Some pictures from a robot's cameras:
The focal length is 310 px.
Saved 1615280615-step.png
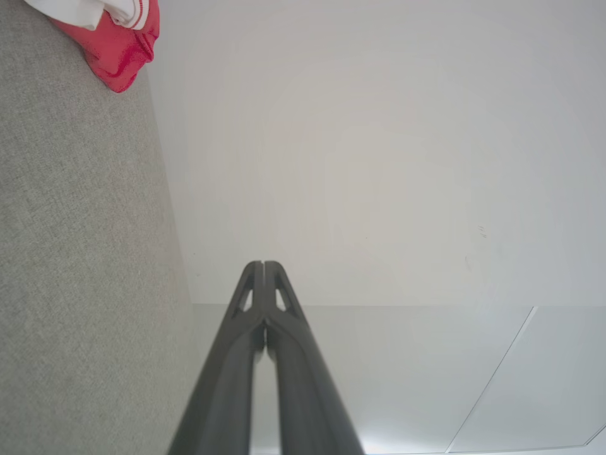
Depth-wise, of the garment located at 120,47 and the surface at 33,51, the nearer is the surface at 33,51.
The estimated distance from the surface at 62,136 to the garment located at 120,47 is 3.1 inches.
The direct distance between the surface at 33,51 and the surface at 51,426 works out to 8.6 inches.
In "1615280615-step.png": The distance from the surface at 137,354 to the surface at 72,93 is 8.8 inches.
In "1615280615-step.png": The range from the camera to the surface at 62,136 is 6.7 inches.
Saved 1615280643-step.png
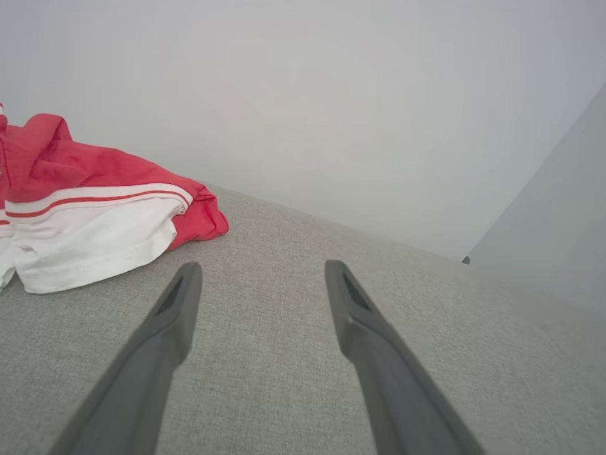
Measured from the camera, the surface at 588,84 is 23.1 inches away.
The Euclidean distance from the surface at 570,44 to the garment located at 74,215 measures 30.5 inches.
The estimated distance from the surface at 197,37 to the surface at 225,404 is 21.7 inches.
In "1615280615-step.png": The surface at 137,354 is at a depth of 10.7 inches.
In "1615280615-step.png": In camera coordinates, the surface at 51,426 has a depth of 6.6 inches.
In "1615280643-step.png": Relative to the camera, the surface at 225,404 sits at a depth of 7.7 inches.
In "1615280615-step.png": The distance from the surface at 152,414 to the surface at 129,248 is 7.3 inches.
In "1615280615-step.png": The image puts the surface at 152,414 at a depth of 12.2 inches.
